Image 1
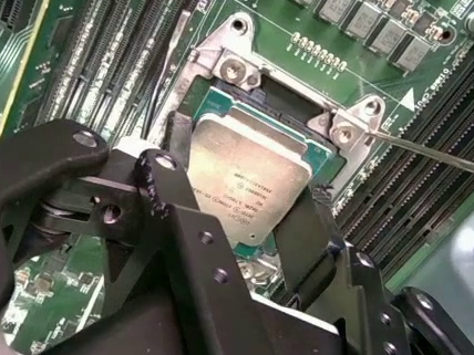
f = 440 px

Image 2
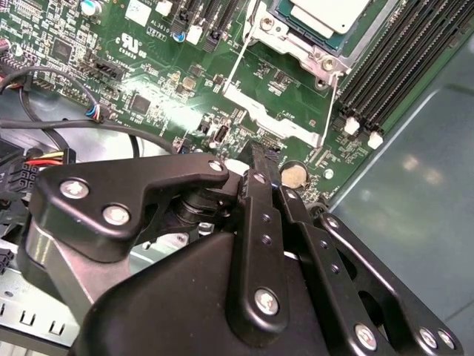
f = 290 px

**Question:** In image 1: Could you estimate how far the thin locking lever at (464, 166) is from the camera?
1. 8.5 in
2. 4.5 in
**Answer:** 2

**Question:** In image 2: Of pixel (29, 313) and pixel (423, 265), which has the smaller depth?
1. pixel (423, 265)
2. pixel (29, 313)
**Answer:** 1

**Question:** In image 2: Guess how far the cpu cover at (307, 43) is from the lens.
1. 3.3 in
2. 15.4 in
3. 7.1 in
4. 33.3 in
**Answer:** 3

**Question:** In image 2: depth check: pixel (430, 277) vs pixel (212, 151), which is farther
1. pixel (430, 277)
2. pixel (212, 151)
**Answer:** 2

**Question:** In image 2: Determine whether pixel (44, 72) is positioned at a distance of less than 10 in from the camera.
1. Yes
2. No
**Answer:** 1

